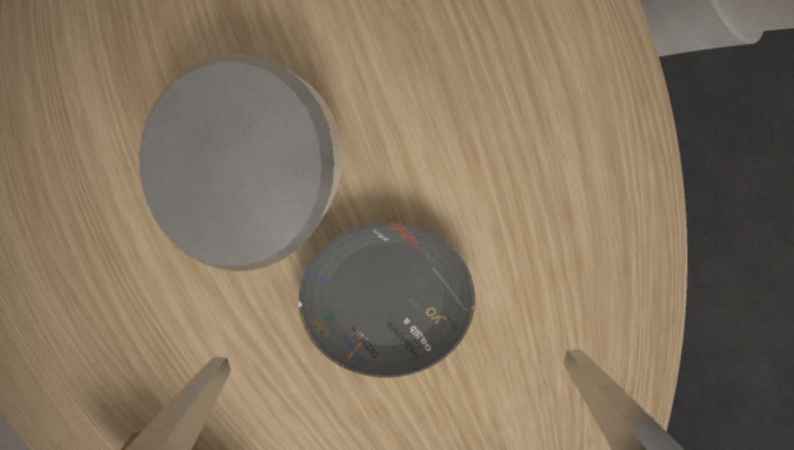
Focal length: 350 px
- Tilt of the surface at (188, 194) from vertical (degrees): 90 degrees
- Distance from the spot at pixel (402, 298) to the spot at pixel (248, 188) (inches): 4 inches
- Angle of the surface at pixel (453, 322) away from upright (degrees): 46 degrees
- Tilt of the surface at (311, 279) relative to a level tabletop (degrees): 49 degrees
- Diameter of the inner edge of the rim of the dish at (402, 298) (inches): 3 inches
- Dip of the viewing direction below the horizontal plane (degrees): 74 degrees
